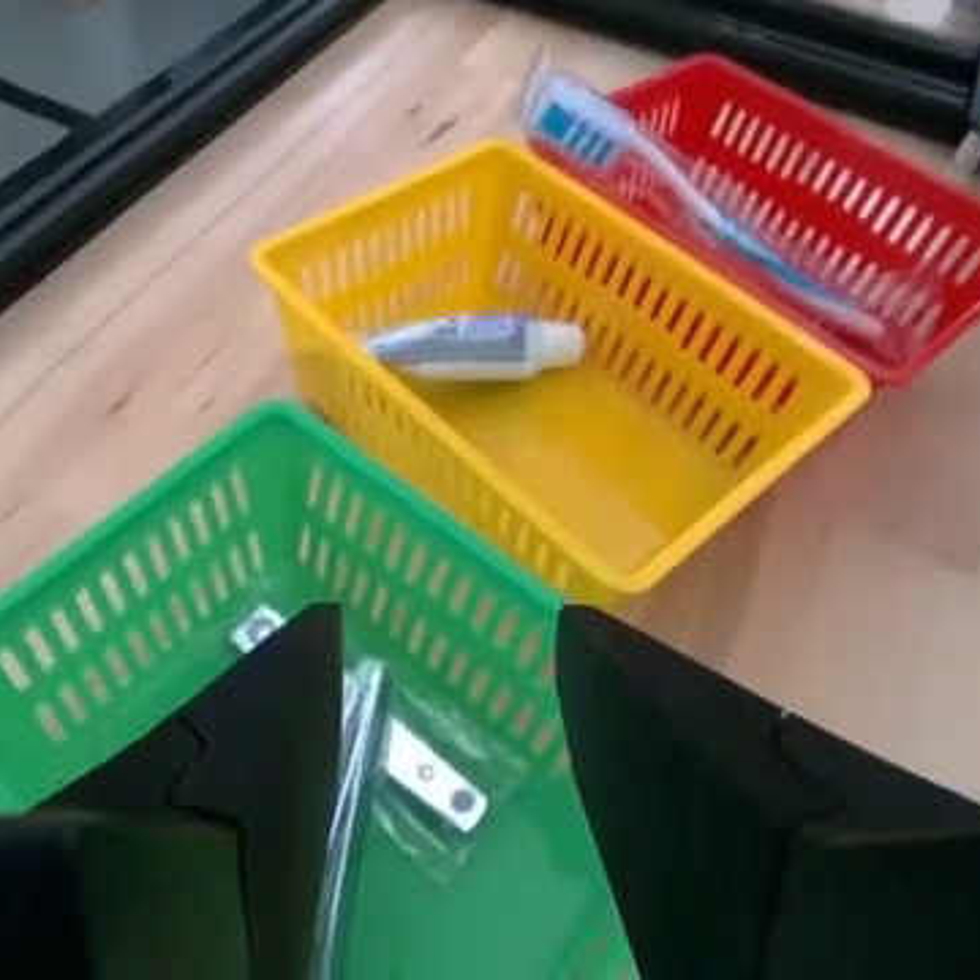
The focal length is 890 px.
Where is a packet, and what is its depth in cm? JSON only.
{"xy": [409, 777], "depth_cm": 22.0}
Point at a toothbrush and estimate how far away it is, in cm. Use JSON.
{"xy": [692, 200], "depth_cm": 30.0}
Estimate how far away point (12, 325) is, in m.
0.32
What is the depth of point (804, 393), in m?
0.26
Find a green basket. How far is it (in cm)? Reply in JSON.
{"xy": [137, 613], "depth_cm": 22.1}
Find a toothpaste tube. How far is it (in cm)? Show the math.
Location: (480, 344)
Opposite edges: (473, 314), (473, 382)
Size in pixels = 382 - 314 = 68 px
Actual size ≈ 2.3 cm
Depth = focal length · actual size / size in pixels = 890 · 2.3 / 68 = 30.1 cm
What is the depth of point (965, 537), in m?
0.29
